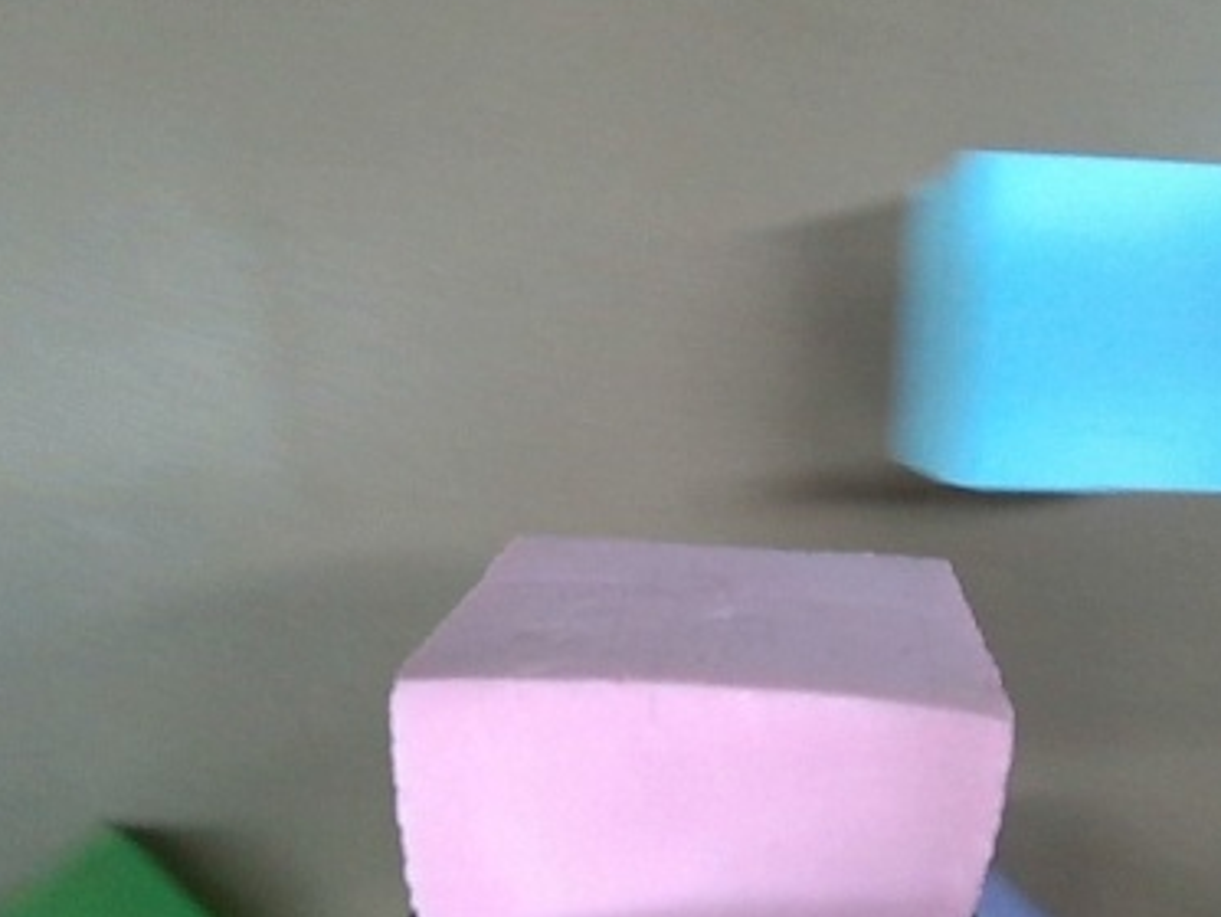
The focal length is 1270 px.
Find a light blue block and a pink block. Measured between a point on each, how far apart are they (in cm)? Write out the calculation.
Light blue block: pixel (1111, 325), depth: about 23.0 cm
Pink block: pixel (702, 738), depth: about 12.6 cm
Gap in the image plane: about 8.9 cm
Depth gap = 23.0 - 12.6 = 10.4 cm
Straight-line distance = sqrt(gap in the image plane^2 + depth gap^2) = sqrt(8.9^2 + 10.4^2) = 13.7 cm
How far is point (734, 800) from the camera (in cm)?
12.8
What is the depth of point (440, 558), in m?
0.286
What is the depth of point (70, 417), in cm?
27.7
